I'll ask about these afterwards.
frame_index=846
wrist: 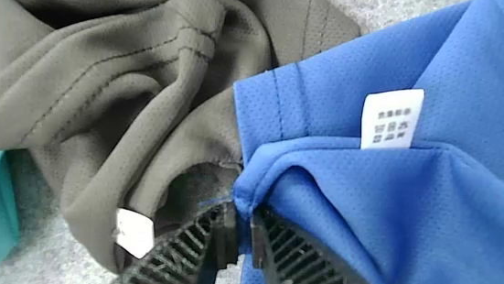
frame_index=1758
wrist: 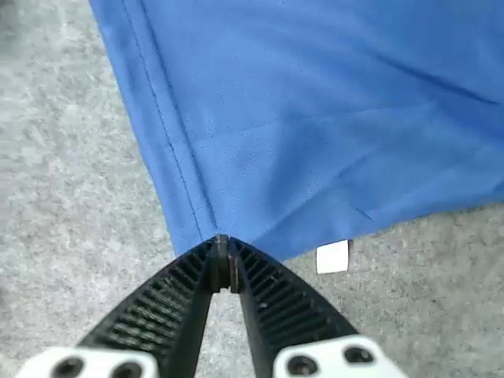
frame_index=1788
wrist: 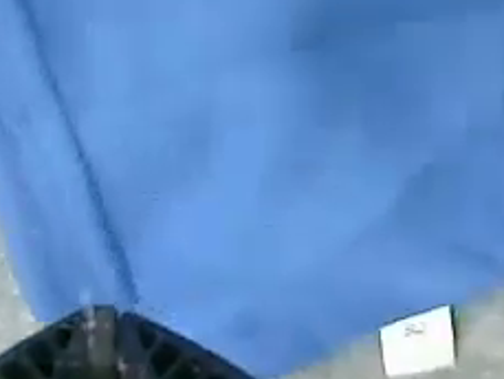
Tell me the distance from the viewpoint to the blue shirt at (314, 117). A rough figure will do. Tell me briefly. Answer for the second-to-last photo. 6 inches from the camera.
